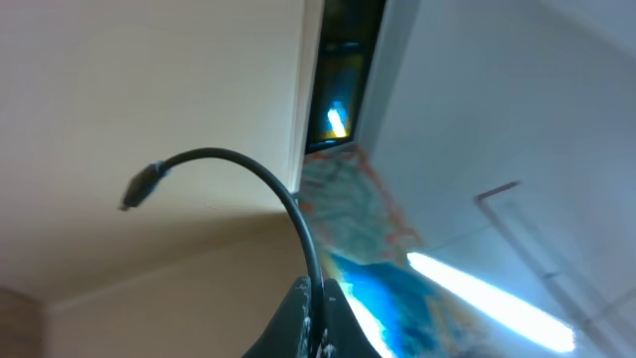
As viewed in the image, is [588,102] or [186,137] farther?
[588,102]

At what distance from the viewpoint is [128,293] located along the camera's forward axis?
0.901m

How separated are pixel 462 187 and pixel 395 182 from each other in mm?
736

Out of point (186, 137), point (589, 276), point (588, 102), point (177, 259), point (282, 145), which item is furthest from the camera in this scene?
point (589, 276)

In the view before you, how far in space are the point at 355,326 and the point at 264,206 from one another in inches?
37.01

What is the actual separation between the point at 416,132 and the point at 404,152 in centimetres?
26.6

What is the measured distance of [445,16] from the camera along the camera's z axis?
2026 mm

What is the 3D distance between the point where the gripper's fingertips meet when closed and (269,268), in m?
0.962

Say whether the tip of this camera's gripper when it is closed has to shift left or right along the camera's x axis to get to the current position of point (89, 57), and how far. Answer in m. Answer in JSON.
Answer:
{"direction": "left", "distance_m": 0.315}

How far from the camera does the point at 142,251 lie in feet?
2.838

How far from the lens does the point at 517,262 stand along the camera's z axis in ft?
7.424

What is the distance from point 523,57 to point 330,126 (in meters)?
1.552

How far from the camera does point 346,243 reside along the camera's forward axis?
2776 mm

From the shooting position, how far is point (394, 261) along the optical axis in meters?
2.757

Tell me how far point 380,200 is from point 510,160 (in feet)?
4.064

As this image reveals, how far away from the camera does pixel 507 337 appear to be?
2.323 metres

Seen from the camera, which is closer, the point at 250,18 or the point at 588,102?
the point at 250,18

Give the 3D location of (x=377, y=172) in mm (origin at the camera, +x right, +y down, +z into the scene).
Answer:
(602, -76, 3328)

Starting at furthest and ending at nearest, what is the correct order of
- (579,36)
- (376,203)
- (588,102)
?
(376,203)
(588,102)
(579,36)

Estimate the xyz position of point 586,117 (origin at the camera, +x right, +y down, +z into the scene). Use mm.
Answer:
(1405, -325, 1670)

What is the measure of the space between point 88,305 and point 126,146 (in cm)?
56.6

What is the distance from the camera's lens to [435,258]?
2.842m

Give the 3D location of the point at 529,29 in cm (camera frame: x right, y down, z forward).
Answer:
(111.1, -79.4, 168.2)

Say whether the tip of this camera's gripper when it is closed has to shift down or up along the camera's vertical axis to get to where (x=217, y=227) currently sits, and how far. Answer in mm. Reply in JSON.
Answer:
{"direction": "down", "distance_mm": 105}

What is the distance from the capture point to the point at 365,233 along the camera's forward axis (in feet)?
9.404

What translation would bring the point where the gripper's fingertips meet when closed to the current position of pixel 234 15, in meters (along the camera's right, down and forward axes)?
(-0.129, -0.286, 0.396)

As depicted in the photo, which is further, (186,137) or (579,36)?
(579,36)
